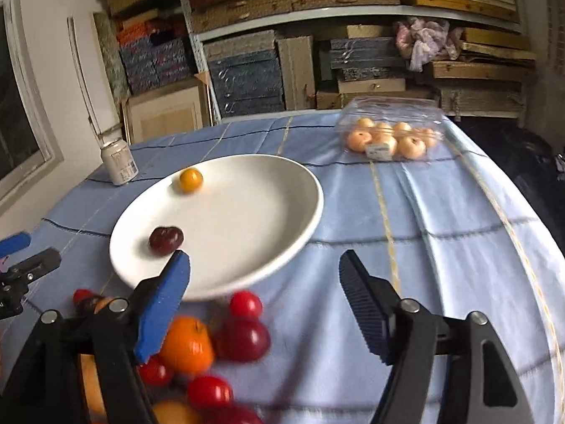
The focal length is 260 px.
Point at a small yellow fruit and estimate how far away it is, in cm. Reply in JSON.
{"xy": [190, 180], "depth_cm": 36.4}
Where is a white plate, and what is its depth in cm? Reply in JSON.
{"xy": [267, 206], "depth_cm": 31.8}
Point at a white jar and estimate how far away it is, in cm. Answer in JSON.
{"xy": [117, 161], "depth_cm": 46.1}
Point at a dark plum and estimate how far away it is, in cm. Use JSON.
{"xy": [165, 240], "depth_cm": 26.4}
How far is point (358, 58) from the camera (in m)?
1.084
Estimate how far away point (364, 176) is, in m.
0.341
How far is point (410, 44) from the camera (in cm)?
92.4
